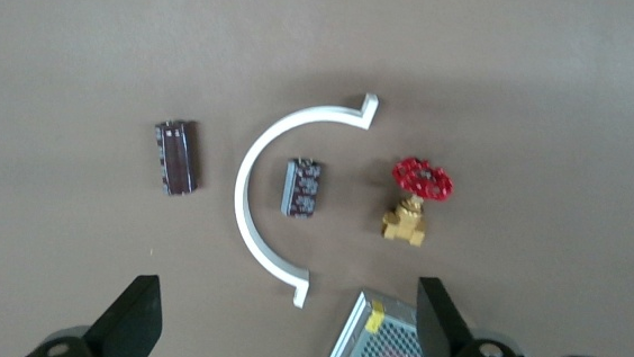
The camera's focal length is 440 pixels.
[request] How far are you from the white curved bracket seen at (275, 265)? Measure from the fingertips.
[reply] 240 millimeters.
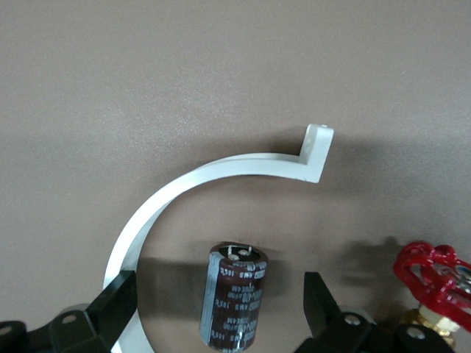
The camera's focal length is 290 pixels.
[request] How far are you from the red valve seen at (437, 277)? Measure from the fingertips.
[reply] 107 millimeters.
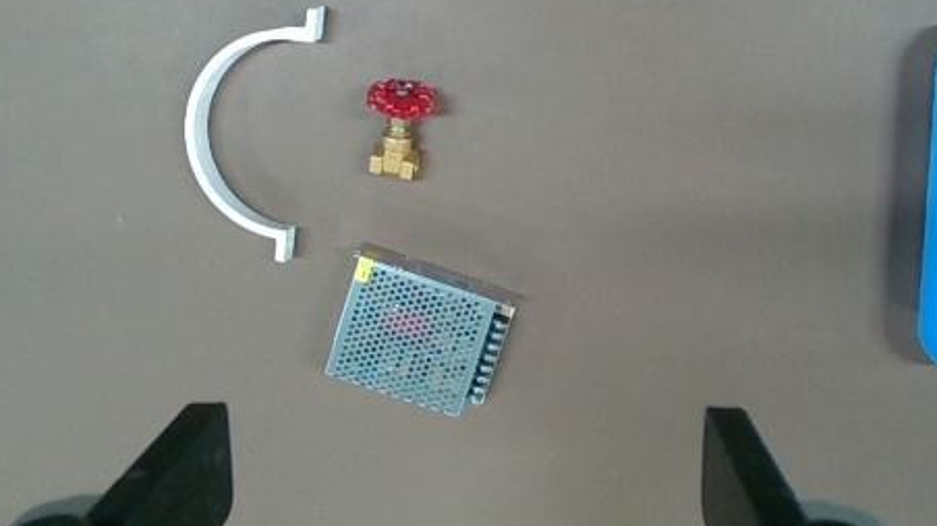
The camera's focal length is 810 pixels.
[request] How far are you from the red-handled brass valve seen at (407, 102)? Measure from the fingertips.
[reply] 442 millimeters.
